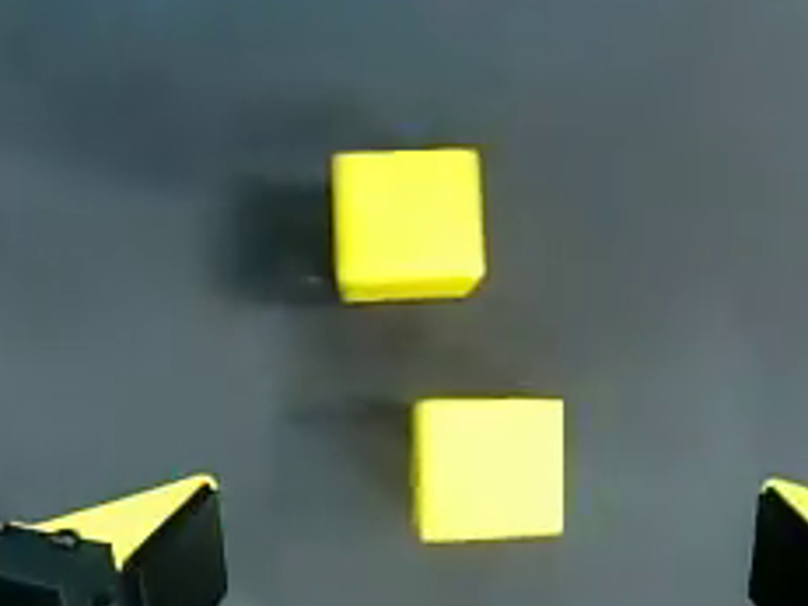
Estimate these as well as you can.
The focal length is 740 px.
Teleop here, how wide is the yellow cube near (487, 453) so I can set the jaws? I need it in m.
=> 0.032m
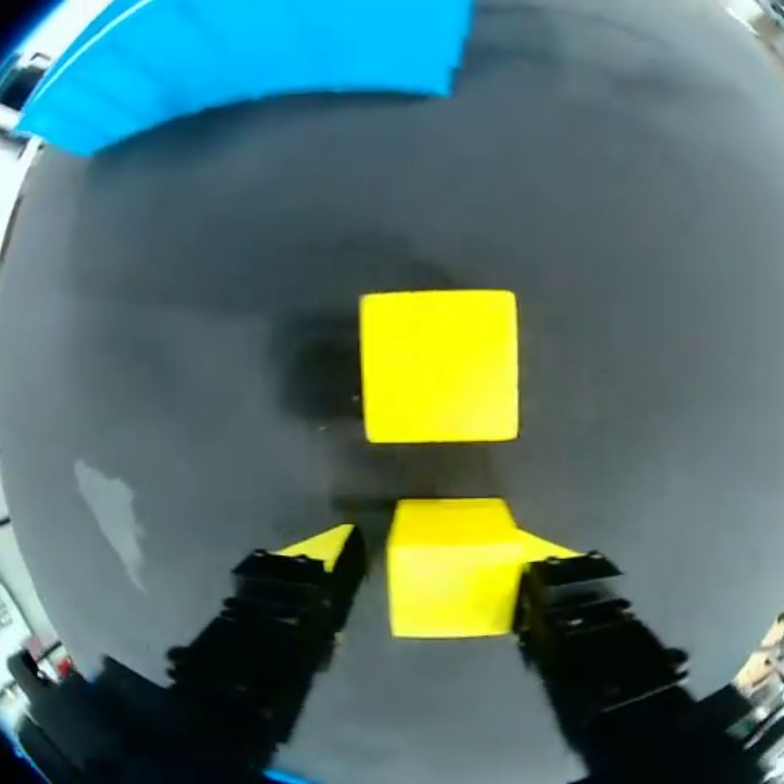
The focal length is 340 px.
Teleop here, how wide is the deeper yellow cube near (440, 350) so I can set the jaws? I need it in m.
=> 0.030m
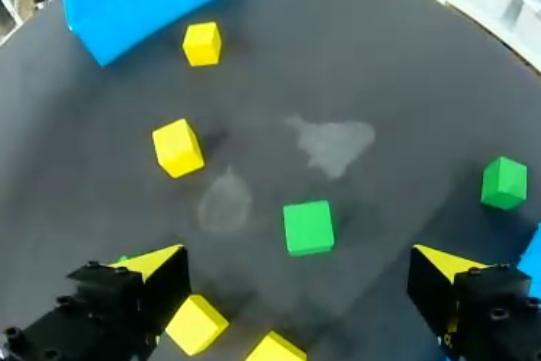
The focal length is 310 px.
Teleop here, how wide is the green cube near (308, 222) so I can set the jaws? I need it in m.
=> 0.029m
